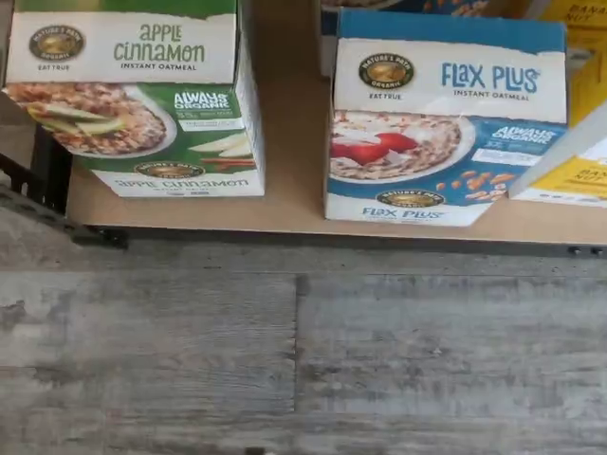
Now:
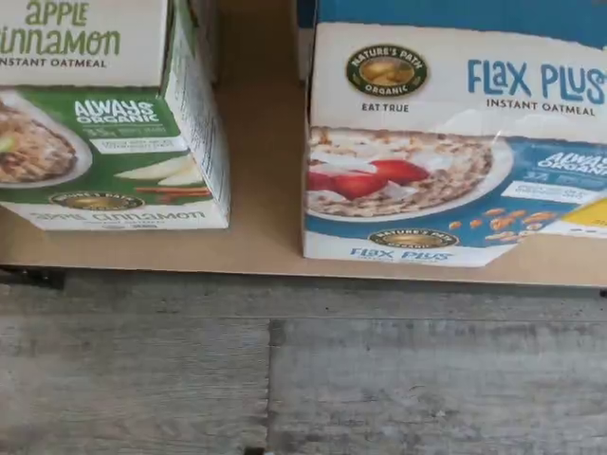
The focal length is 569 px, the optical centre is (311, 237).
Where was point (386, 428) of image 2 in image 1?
[392, 363]
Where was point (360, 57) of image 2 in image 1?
[368, 62]
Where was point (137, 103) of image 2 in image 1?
[217, 95]
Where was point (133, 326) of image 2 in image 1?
[184, 279]
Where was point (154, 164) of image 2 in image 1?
[218, 139]
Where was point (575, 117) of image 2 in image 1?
[515, 101]
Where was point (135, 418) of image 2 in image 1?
[187, 353]
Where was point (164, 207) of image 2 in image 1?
[219, 175]
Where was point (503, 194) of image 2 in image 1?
[472, 159]
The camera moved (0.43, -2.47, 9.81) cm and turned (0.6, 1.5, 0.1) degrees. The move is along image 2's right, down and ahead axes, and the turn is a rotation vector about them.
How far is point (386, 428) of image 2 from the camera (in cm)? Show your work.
Same point in image 1: (392, 363)
Lens distortion: small
Corrected for the turn = (392, 363) rotated by (-0.6, -1.5, -0.1) degrees = (377, 369)
Disparity in y = 369 - 428 = -59 px
Pixels from centre = 369 - 237 = 132 px
Depth = (focal length · move down - pixels from centre · move ahead) / disparity = (569 · (-2.47) - 132 · 9.81) / (-59) = (-1405.43 - 1294.92) / (-59) = -2700.35 / (-59) = 45.8 cm
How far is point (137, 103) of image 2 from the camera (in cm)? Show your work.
Same point in image 1: (217, 95)
Lens distortion: small
Corrected for the turn = (217, 95) rotated by (-0.6, -1.5, -0.1) degrees = (202, 101)
Disparity in x = 202 - 137 = 65 px
Pixels from centre = 202 - 311 = -109 px
Depth = (focal length · move right - pixels from centre · move ahead) / disparity = (569 · 0.43 - (-109) · 9.81) / 65 = (244.67 - (-1069.29)) / 65 = 1313.96 / 65 = 20.2 cm
